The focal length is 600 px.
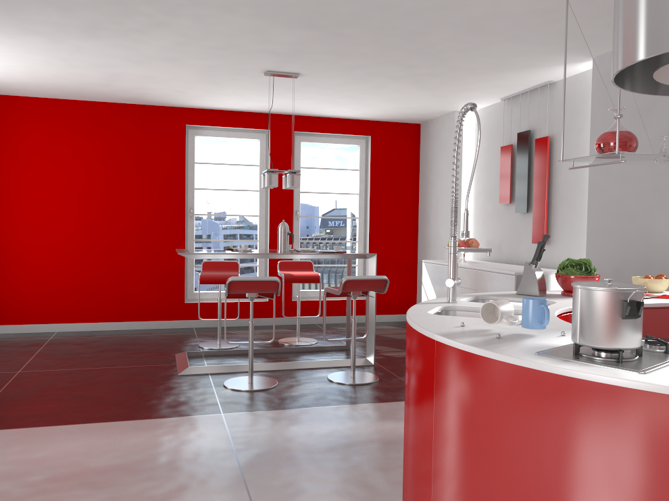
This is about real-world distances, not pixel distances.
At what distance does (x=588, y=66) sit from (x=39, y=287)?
235 inches

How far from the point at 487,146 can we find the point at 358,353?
273cm

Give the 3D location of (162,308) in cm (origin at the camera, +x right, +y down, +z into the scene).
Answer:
(-202, 69, 705)

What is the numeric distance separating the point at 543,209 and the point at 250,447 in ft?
11.9

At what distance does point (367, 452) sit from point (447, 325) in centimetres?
140

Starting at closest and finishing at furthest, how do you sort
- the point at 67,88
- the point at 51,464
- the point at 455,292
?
1. the point at 455,292
2. the point at 51,464
3. the point at 67,88

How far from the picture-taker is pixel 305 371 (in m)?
5.07

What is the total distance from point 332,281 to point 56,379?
3.79 meters

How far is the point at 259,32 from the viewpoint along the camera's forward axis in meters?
4.26

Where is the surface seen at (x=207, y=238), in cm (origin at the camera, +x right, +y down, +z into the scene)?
(-155, -15, 728)

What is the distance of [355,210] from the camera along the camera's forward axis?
7.79m

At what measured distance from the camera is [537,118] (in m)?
5.78

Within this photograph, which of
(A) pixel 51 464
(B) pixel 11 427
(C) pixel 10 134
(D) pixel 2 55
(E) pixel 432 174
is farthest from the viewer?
(E) pixel 432 174

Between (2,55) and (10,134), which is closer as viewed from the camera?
(2,55)

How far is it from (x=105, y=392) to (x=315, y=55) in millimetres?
3036

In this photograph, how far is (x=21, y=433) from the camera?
348 centimetres

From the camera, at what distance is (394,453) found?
3.27 m

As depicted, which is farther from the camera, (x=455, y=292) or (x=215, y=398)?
(x=215, y=398)

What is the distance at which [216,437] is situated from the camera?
346cm

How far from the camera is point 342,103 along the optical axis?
666cm

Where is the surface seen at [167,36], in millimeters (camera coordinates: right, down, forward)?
(-1213, -1563, 4370)

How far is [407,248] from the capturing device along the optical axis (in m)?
7.88

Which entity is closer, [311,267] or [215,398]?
[215,398]
